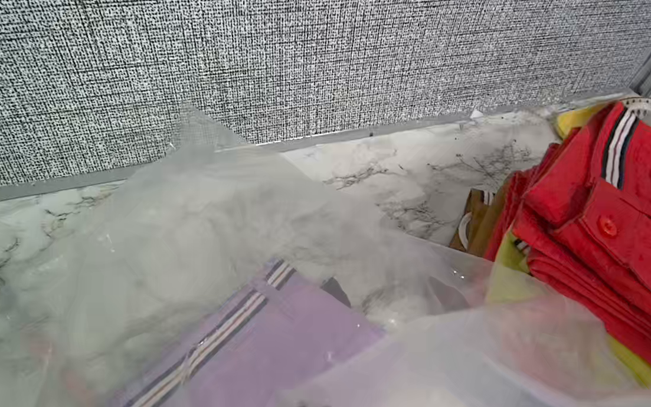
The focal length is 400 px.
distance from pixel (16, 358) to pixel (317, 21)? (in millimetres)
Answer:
455
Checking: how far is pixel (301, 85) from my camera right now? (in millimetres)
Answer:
532
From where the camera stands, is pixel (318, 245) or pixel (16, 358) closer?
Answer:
pixel (16, 358)
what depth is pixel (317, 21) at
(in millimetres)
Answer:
484
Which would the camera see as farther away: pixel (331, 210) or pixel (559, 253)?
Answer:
pixel (331, 210)
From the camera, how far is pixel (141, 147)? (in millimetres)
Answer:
502
